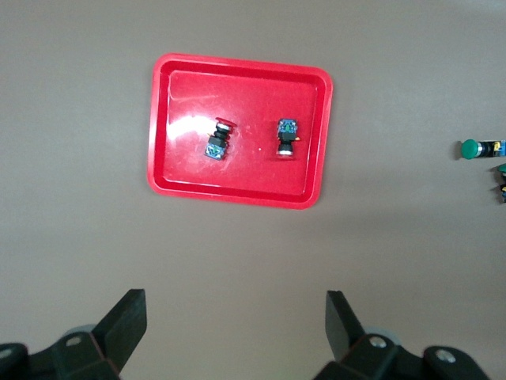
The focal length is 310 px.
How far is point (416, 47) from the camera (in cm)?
57.8
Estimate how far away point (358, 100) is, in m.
0.593
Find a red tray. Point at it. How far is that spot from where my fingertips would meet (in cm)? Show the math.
Where the fingertips would meet: pixel (236, 309), depth ≈ 16.4 cm
Red tray: pixel (198, 89), depth ≈ 59.2 cm
Forward = object depth − fingertip depth = 59.2 − 16.4 = 42.8 cm
Right of the fingertips ≈ -10.1 cm
Down from the fingertips ≈ -26.4 cm
Total distance = √(forward² + right² + down²) = √(42.8² + (-10.1)² + (-26.4)²) = 51.3 cm
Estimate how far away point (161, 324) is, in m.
0.662
